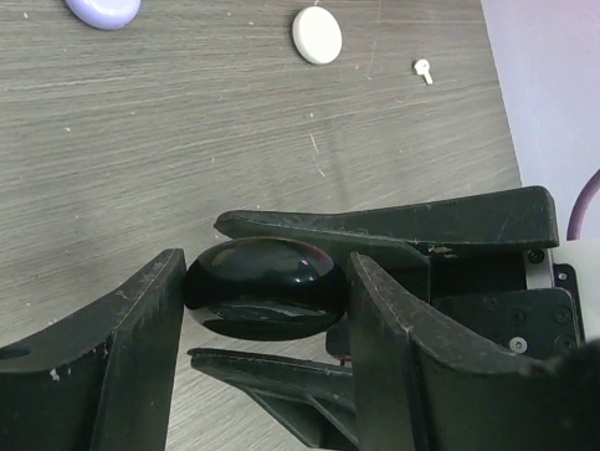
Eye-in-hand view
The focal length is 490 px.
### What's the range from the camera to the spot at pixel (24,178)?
It's 26.3cm away.

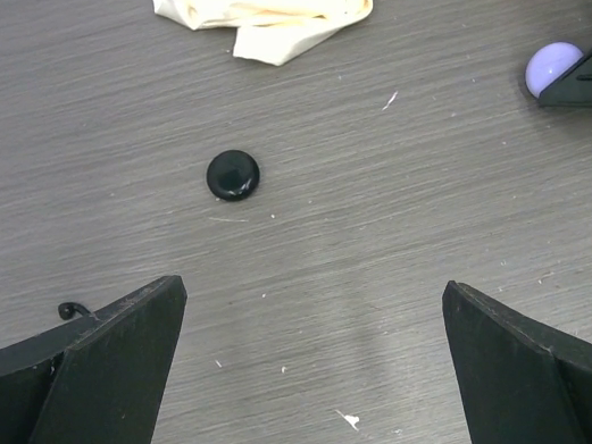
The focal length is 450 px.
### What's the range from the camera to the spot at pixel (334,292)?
It's 38.4cm away.

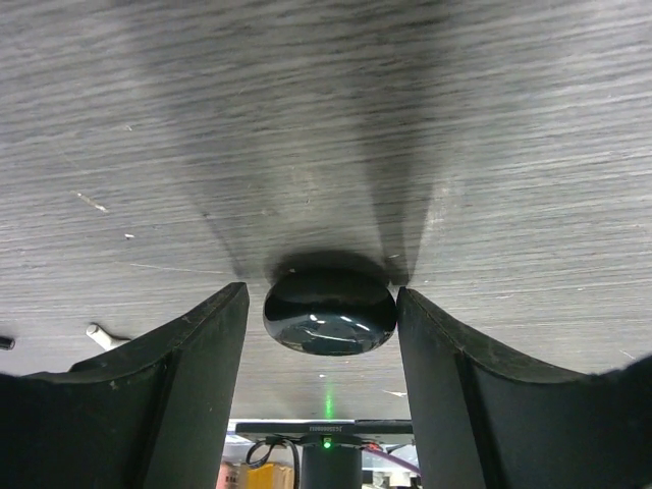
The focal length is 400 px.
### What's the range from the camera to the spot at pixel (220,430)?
It's 11.0cm away.

